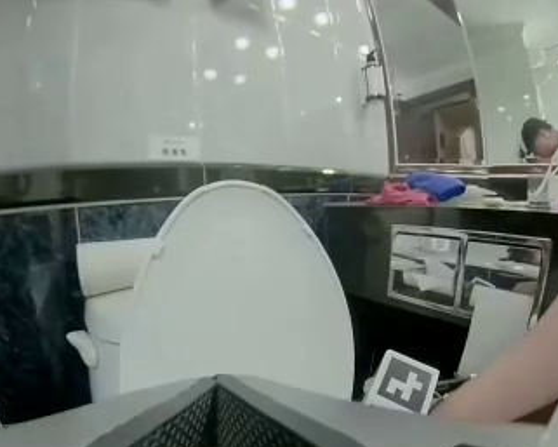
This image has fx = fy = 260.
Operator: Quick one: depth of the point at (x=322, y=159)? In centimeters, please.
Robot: Approx. 70.5 centimeters
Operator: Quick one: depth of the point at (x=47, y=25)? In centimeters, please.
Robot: Approx. 27.8 centimeters
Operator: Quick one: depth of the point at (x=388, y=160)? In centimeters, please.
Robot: Approx. 92.7 centimeters
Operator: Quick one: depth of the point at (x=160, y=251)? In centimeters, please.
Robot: Approx. 25.0 centimeters
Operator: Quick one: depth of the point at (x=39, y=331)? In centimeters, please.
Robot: Approx. 29.4 centimeters
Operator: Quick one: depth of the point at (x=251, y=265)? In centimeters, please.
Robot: Approx. 33.5 centimeters
